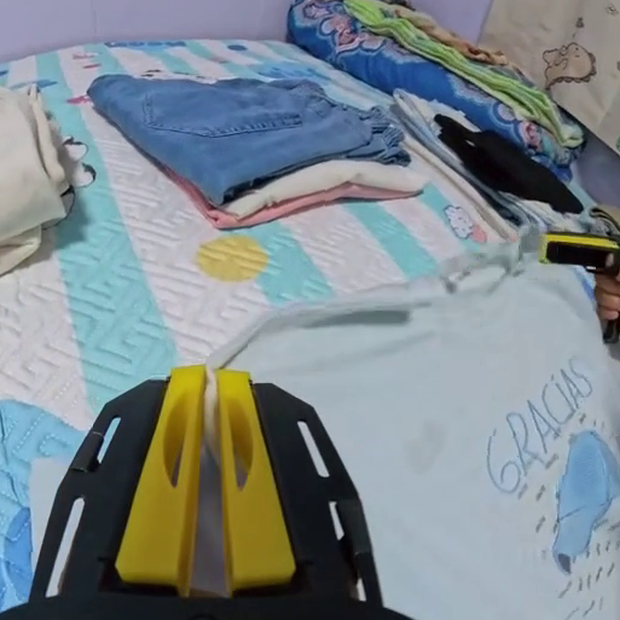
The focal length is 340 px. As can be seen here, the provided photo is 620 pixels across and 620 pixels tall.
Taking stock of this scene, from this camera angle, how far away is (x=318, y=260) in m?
0.332

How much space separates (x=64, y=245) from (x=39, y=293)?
57 millimetres

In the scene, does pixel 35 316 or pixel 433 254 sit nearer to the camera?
pixel 35 316

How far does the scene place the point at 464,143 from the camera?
1.856ft

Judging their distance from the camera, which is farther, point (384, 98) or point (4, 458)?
point (384, 98)

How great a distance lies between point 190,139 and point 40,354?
10.03 inches

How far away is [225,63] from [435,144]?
1.994ft

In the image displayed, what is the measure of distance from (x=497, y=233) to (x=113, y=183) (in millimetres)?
563

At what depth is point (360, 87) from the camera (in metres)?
0.966

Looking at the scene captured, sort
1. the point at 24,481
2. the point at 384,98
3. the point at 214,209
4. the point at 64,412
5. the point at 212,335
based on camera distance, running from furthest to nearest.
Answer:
the point at 384,98 > the point at 214,209 > the point at 212,335 > the point at 64,412 > the point at 24,481

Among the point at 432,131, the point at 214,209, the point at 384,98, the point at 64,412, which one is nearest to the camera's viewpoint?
the point at 64,412

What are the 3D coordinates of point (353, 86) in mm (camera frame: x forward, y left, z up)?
(945, -169, 675)

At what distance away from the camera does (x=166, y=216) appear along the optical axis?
12.09 inches

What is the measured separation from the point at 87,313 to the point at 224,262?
12.4 cm

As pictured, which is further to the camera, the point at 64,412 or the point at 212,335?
the point at 212,335

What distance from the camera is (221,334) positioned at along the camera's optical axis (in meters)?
0.245

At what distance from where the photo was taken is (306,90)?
0.505 metres

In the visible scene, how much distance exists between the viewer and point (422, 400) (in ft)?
0.882

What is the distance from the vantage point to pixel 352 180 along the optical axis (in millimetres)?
394

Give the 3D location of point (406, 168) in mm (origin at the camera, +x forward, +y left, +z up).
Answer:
(495, -151, 210)

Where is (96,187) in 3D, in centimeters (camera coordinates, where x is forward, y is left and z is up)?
(30.5, 21.7, 14.1)

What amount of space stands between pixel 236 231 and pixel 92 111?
0.364 metres

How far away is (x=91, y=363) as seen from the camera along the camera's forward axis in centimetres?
19.4
